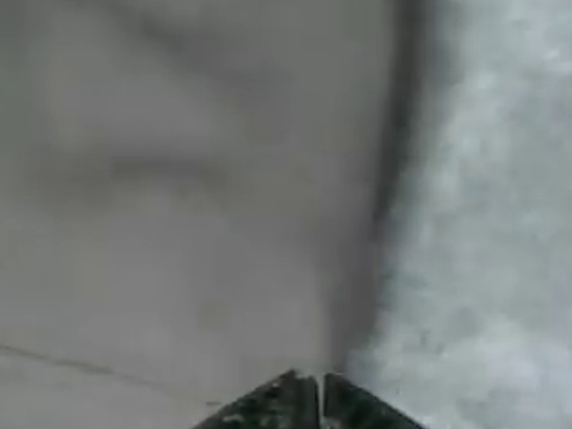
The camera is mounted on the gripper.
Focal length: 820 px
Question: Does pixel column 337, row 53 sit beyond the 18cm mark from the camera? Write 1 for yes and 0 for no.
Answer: 0

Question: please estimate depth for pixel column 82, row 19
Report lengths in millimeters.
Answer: About 118mm.

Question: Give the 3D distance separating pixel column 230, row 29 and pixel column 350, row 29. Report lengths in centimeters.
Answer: About 1.6cm.

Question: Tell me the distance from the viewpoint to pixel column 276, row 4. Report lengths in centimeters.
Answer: About 11.0cm.

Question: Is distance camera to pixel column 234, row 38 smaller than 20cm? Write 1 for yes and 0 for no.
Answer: 1

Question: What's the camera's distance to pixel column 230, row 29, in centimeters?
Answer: About 11.4cm.

